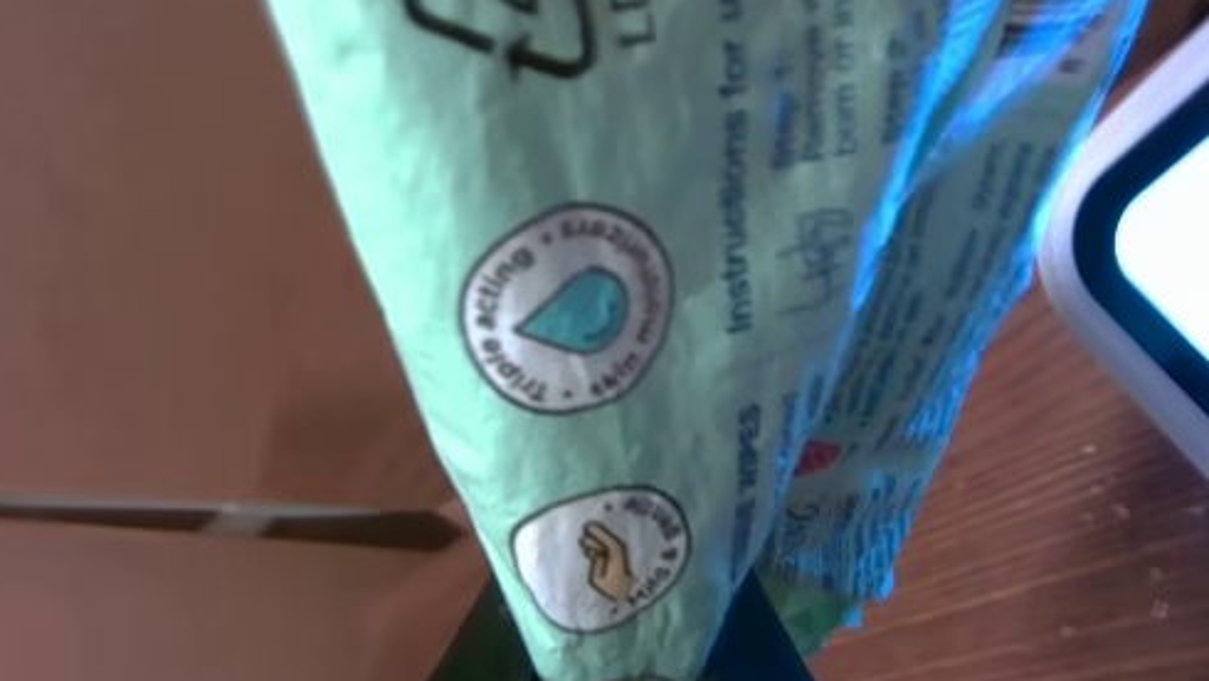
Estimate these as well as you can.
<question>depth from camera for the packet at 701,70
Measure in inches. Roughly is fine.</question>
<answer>2 inches or so.</answer>
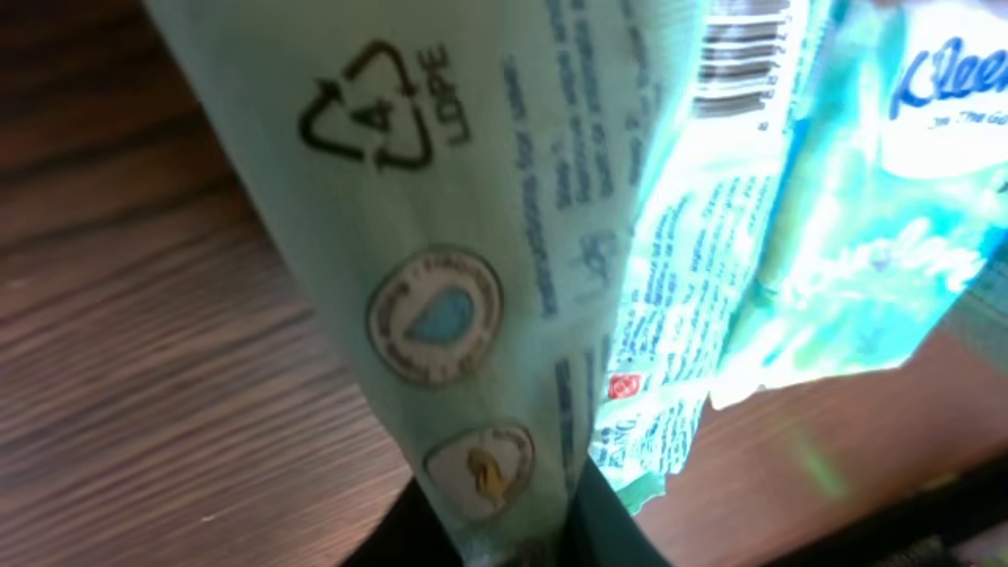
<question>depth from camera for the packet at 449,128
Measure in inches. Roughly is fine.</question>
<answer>2 inches or so.</answer>
